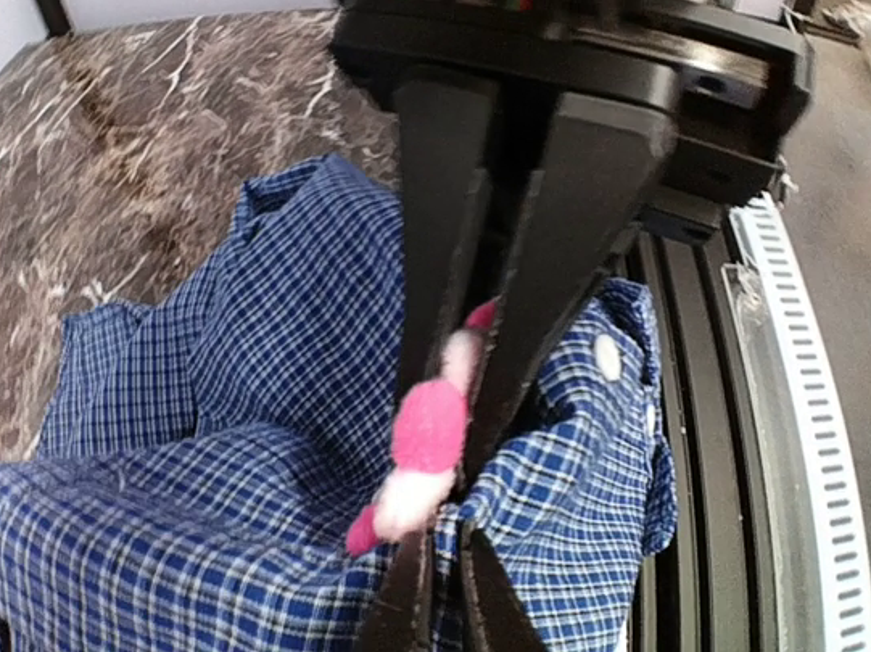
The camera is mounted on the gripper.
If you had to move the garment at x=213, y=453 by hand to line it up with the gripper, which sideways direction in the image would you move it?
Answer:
Right.
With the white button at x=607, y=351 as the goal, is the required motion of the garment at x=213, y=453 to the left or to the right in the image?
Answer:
Right.
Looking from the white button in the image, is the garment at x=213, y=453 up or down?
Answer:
Down.
